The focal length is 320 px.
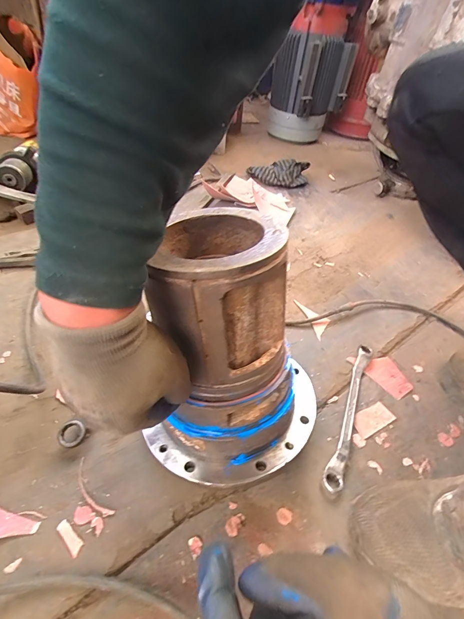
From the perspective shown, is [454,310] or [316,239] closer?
[454,310]

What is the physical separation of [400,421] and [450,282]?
0.435 m

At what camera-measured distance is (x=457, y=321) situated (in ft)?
2.156

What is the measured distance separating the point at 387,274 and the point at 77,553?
74.9 cm

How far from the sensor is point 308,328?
0.606m

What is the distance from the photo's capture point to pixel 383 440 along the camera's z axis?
1.532 feet

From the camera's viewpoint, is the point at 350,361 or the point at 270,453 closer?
the point at 270,453

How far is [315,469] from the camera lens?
434 millimetres

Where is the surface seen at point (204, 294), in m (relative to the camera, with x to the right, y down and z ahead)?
(-0.023, -0.012, 0.268)

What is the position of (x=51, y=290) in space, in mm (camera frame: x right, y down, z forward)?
(-113, -12, 200)

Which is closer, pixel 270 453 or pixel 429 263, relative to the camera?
pixel 270 453

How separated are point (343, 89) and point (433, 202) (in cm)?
108.7

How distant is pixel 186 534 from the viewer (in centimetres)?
37.1

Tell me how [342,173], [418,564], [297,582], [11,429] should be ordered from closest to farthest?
[297,582] < [418,564] < [11,429] < [342,173]

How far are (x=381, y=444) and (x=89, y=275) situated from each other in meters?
0.459

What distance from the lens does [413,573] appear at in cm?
32.8

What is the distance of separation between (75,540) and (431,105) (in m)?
0.715

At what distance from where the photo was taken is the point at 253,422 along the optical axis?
369mm

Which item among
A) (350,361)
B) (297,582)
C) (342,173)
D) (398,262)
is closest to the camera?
(297,582)

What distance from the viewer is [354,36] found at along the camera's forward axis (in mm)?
1190

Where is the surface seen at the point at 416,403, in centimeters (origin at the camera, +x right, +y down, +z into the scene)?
(29.8, 15.3, 51.5)

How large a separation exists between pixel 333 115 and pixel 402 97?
3.591ft

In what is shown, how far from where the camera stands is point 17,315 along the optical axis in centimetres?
57.8
